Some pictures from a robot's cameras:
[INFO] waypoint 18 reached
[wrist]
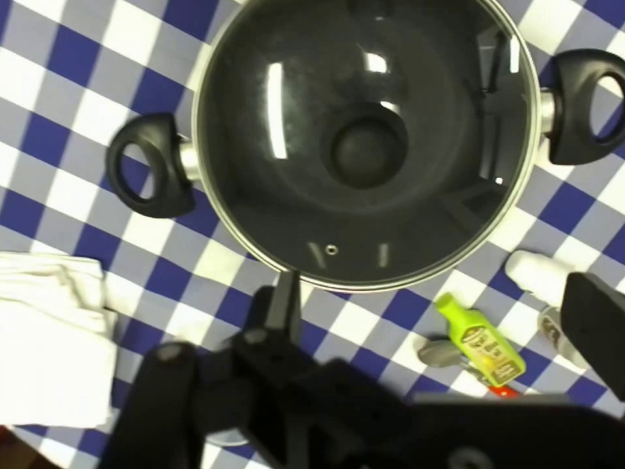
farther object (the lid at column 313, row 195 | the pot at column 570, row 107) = the lid
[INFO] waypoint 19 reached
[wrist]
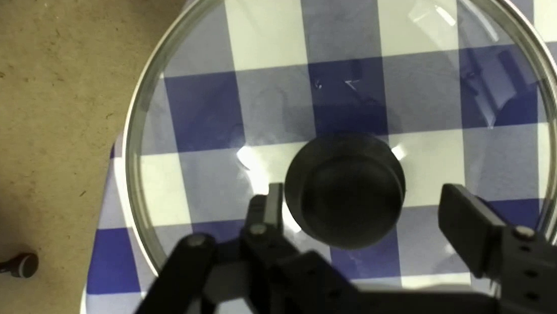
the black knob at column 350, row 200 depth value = 16.9 centimetres
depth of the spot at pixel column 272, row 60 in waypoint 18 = 41.8 centimetres
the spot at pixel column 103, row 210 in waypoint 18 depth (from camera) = 50.9 centimetres
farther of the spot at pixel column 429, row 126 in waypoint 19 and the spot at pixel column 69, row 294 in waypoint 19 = the spot at pixel column 69, row 294 in waypoint 19
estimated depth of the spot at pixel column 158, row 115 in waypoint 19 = 21.7 centimetres
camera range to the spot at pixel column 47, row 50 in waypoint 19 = 102.8 centimetres
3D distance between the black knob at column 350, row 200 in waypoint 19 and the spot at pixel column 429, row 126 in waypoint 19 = 7.6 centimetres
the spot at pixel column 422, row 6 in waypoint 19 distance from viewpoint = 19.8 centimetres
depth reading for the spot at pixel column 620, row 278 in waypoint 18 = 49.2 centimetres
